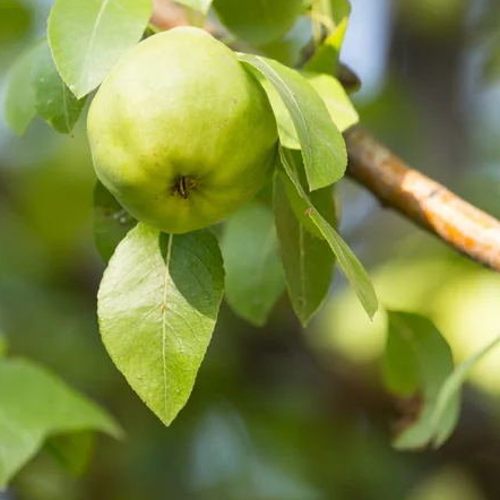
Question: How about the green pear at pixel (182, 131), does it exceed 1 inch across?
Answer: Yes

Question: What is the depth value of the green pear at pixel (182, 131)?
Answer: ~48.3 centimetres

